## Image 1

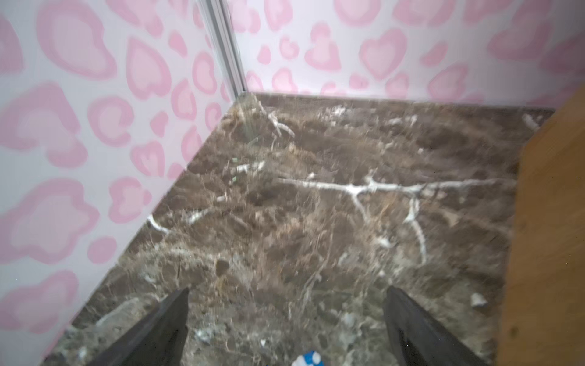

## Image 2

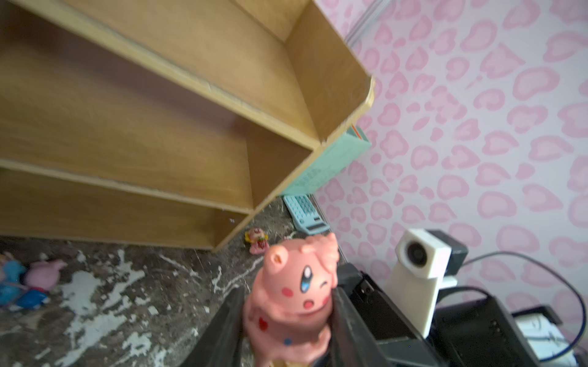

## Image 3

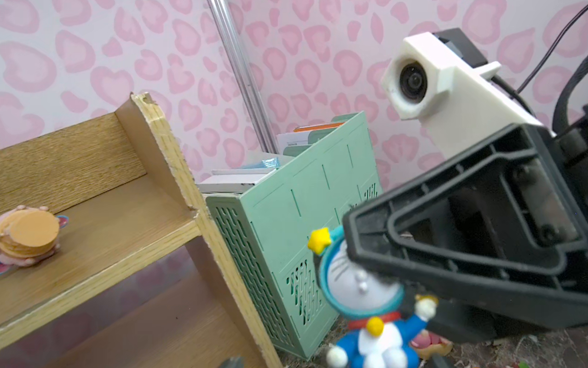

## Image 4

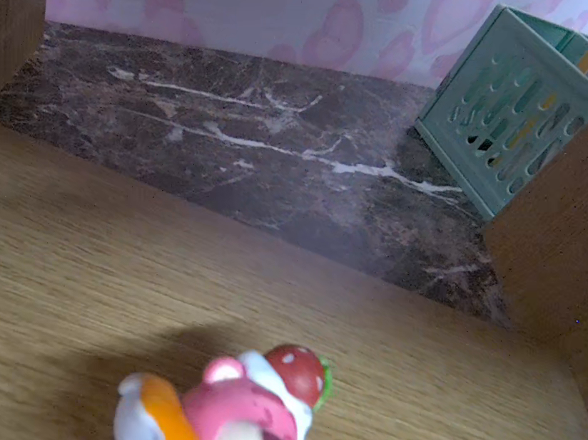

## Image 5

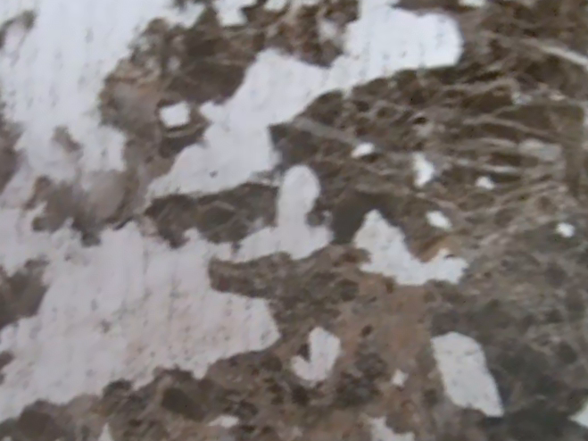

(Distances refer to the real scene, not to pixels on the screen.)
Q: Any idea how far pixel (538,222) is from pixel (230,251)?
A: approximately 2 in
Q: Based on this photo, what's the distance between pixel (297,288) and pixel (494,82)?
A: approximately 2 in
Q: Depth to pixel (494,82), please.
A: approximately 5 in
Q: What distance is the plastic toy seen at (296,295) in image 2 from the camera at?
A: approximately 3 in
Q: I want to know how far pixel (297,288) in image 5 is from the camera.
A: approximately 4 in
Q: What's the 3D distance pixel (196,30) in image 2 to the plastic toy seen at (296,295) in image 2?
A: approximately 9 in
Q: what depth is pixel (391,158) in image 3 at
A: approximately 28 in
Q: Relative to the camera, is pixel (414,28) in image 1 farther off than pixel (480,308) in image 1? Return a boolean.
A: true
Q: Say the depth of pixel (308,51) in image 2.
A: approximately 12 in
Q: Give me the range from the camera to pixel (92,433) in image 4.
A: approximately 5 in
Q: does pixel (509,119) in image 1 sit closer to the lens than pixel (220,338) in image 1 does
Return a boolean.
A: false
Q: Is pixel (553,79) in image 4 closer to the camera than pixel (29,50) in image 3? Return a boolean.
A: true
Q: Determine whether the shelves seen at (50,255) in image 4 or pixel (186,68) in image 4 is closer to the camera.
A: the shelves seen at (50,255) in image 4
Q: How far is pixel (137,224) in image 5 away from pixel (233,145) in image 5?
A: approximately 1 in
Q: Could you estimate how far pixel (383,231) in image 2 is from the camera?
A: approximately 28 in
